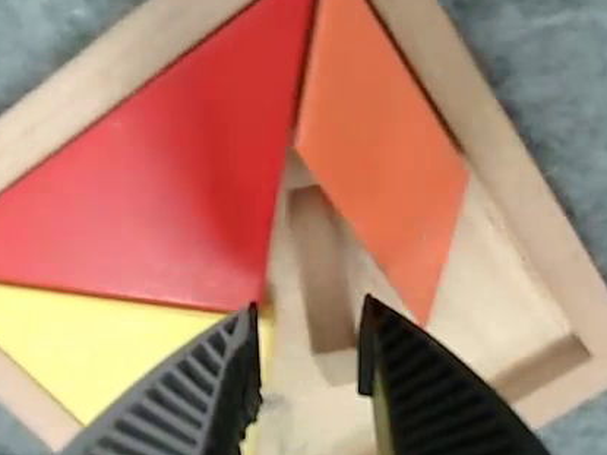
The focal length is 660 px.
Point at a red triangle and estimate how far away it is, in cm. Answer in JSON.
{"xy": [151, 209], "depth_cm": 13.7}
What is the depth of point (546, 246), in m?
0.148
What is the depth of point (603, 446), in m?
0.177
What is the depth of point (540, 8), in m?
0.132
